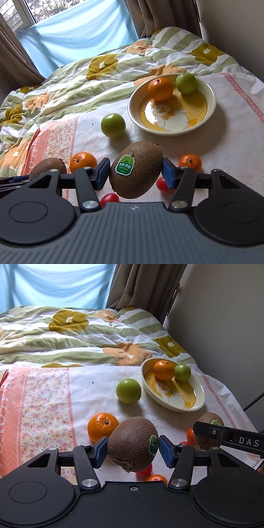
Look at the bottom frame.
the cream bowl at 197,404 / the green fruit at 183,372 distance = 10.3 cm.
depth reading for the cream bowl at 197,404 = 38.9 cm.
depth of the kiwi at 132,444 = 12.3 cm.
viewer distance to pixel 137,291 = 104.7 cm.
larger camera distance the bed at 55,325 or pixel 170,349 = Pixel 170,349.
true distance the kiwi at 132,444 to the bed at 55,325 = 96.1 cm.
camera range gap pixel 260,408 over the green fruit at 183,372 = 24.9 cm.
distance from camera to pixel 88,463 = 7.8 cm.
